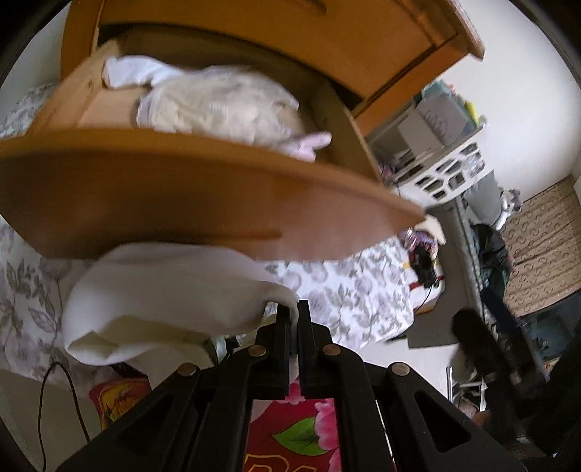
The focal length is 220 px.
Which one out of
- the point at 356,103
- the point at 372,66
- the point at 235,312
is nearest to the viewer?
the point at 235,312

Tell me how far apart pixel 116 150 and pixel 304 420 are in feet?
0.756

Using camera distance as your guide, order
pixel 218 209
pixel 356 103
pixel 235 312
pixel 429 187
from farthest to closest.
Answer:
pixel 429 187
pixel 356 103
pixel 218 209
pixel 235 312

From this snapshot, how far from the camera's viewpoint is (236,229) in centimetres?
16.0

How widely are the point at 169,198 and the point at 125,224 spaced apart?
4.3 centimetres

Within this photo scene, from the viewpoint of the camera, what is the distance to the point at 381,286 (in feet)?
1.803

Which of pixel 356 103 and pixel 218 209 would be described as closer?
pixel 218 209

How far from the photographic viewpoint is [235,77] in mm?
236

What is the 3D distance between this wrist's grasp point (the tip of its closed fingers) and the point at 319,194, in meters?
0.071

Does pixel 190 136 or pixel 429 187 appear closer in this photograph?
pixel 190 136

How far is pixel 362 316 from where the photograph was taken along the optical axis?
47.5cm

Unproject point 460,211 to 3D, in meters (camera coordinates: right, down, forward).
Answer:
(0.797, -0.179, 0.800)

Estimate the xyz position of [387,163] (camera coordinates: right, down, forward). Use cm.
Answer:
(47.2, -41.6, 94.1)

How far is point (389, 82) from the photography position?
22.7 cm

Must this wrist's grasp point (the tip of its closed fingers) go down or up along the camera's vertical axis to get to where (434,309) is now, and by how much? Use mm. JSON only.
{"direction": "down", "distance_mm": 250}

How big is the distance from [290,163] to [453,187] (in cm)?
97.6

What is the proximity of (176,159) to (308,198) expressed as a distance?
8.1 cm

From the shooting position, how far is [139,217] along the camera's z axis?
0.114m

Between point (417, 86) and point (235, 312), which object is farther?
point (417, 86)

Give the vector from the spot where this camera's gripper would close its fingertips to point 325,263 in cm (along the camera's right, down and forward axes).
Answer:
(7.7, -0.6, 33.7)

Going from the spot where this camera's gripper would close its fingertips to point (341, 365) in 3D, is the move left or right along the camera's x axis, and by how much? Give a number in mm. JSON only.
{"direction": "right", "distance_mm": 17}

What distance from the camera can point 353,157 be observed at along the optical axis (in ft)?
0.902

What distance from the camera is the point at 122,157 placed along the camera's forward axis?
0.068m

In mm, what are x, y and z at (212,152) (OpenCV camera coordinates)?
(-34, -43, 88)

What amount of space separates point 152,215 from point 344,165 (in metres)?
0.257

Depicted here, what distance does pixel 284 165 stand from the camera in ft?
0.356
